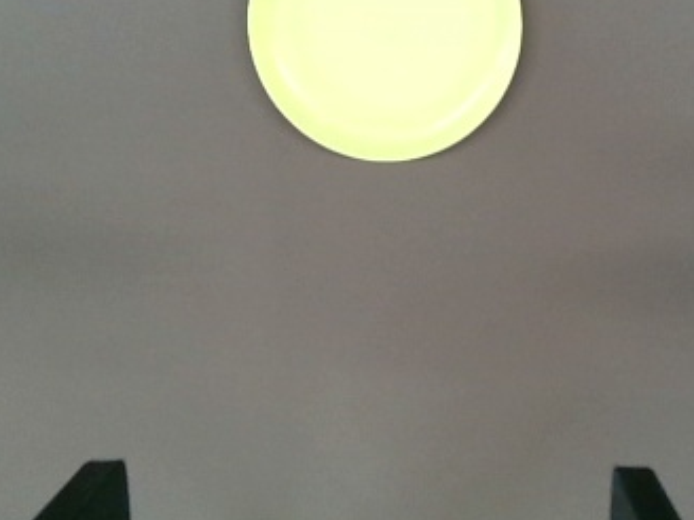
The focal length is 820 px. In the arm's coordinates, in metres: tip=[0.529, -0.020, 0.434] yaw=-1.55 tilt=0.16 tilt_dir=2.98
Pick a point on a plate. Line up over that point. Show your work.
Plate: at (388, 24)
Where the gripper would land: (428, 109)
Error right in the image ≈ -0.028 m
Error up in the image ≈ 0.060 m
Image right, in the arm's axes = (cos(yaw), sin(yaw)) = (cos(-1.55), sin(-1.55)) = (0.021, -1.000)
Image up, in the arm's axes = (-sin(yaw), cos(yaw)) = (1.000, 0.021)
Move = error right · image right + error up · image up = -0.028 · (0.021, -1.000) + 0.060 · (1.000, 0.021) = (0.059, 0.029) m
Target = tip + move = (0.529, -0.020) + (0.059, 0.029) = (0.588, 0.009) m
Distance to move = √(0.059² + 0.029²) = 0.066 m
Already lined up (within 0.02 m)? 0.066 ≥ 0.02, so no
